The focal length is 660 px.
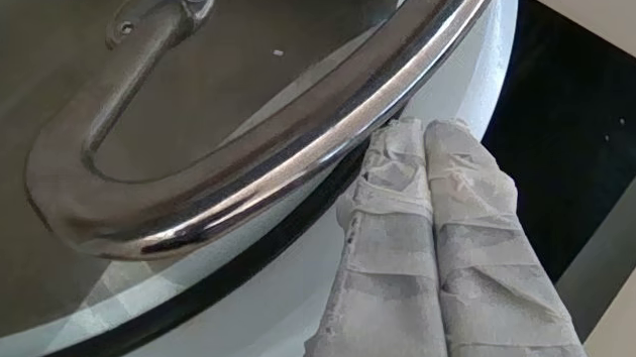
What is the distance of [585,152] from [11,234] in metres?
0.26

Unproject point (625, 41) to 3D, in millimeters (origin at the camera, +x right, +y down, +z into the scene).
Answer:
(158, -70, 325)

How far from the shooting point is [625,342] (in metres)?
0.26

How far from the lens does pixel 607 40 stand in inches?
12.85

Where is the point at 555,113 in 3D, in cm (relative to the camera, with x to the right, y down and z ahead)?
(11.5, -3.1, 31.0)

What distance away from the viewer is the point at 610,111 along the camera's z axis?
1.006 ft

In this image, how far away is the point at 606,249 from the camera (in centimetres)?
27.5

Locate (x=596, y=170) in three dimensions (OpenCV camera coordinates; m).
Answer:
(0.128, -0.003, 0.293)

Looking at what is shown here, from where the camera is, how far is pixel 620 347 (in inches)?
10.08

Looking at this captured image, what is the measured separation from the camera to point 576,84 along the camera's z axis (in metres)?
0.32

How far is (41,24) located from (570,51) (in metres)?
0.27

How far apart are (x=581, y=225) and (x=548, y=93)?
71 mm

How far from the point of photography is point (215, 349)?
146mm

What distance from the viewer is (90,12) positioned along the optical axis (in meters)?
0.34

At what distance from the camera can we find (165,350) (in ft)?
0.48
